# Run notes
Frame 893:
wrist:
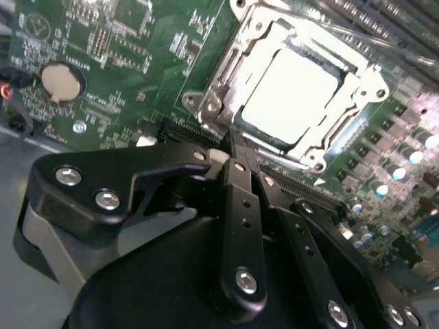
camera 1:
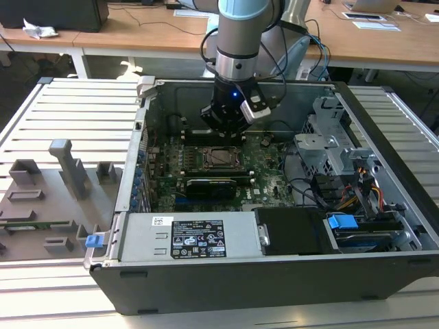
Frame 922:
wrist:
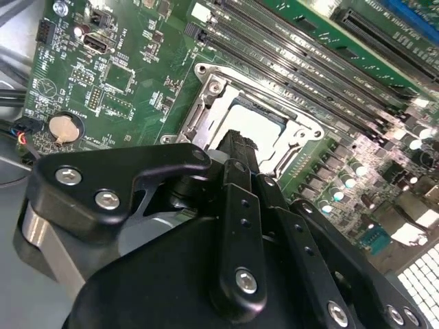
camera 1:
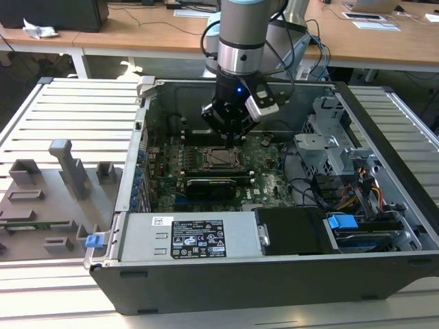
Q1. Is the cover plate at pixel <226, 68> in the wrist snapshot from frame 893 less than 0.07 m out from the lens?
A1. No.

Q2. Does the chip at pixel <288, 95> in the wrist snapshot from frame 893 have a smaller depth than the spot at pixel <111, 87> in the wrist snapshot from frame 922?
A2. Yes.

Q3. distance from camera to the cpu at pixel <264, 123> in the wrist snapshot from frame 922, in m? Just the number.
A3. 0.184

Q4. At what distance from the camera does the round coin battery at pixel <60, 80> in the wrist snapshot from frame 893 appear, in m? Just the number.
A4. 0.144

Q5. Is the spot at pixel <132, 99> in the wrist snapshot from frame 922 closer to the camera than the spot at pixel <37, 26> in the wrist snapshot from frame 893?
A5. No.

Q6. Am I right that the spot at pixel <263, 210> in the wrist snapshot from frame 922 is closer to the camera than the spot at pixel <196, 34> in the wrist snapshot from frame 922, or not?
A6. Yes.

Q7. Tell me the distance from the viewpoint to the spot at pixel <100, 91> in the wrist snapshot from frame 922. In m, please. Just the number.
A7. 0.179

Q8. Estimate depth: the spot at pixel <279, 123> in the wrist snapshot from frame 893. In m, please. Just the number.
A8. 0.156

